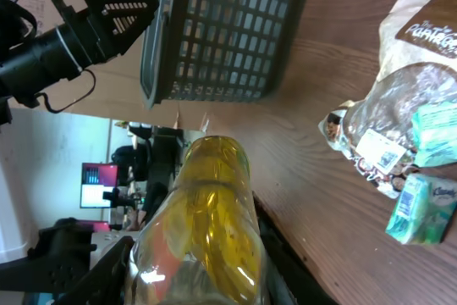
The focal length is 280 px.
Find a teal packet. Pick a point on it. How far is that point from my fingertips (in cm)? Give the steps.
Where the fingertips would meet: at (203, 252), depth: about 9.5 cm
Teal packet: at (429, 198), depth: about 27.4 cm
Ahead = object depth - fingertip depth = 27.4 - 9.5 = 17.9 cm
Right of the fingertips: about 22.7 cm
Down from the fingertips: about 1.3 cm
Distance = sqrt(ahead^2 + right^2 + down^2) = sqrt(17.9^2 + 22.7^2 + 1.3^2) = 28.9 cm
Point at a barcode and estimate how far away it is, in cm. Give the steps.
Location: (406, 197)
Opposite edges: (403, 216), (408, 192)
Size in pixels = sqrt((408 - 403)^2 + (216 - 192)^2) = 25 px
Real size: about 2.7 cm
Distance from the camera = focal length * real size / size in pixels = 280 * 2.7 / 25 = 30.2 cm
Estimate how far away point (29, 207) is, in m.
0.38
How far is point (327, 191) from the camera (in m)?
0.46
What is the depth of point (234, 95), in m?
0.57
